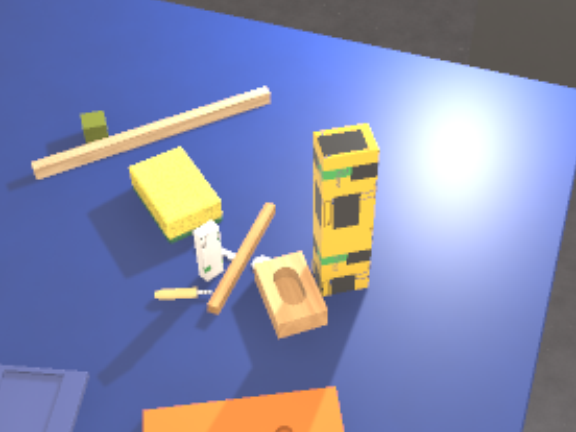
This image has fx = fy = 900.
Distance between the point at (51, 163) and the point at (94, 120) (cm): 6.9
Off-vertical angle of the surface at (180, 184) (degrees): 90
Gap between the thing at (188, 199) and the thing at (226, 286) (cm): 3.5
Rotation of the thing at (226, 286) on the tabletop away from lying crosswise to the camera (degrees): 68
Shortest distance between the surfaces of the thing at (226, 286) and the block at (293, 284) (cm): 1.4
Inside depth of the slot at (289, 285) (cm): 1.5
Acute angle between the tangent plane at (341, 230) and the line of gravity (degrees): 0
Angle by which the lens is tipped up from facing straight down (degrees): 42
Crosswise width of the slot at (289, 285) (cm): 2.3
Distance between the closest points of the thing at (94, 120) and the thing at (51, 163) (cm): 1.0
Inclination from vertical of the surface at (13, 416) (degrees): 90
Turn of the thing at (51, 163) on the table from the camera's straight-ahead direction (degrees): 65
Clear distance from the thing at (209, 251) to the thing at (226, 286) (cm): 0.7
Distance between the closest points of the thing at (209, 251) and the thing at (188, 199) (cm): 4.5
